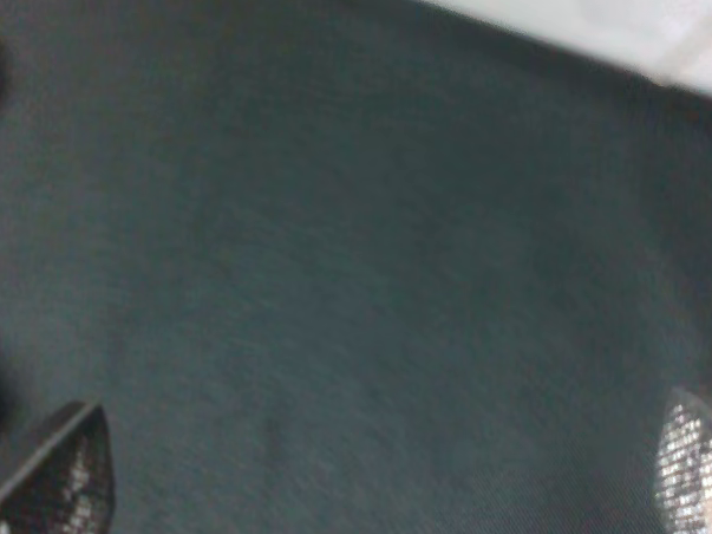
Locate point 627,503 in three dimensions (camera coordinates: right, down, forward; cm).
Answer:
(14.6, 12.7, 39.0)

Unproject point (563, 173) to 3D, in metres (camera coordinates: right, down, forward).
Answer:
(0.117, -0.053, 0.406)

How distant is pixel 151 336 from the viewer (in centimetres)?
41.0

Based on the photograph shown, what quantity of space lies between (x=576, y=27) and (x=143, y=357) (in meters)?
0.303

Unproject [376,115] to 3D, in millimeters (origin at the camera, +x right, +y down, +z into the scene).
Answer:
(12, -87, 413)

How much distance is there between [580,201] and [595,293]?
52 mm

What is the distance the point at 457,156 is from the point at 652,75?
11.8 centimetres

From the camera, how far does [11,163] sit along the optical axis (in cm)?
42.1

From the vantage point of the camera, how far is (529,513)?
1.288ft

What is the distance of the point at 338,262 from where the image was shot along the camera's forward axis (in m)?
0.408

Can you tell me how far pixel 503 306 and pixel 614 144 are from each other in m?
0.110

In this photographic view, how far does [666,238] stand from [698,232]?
1.8cm

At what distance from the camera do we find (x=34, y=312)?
41.4 centimetres

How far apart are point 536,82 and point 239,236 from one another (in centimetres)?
19.1

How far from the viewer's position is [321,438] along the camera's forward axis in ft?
1.315

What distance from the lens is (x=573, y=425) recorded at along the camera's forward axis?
395 millimetres

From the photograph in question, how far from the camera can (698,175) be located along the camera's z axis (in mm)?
402

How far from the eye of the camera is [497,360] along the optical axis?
0.400 meters
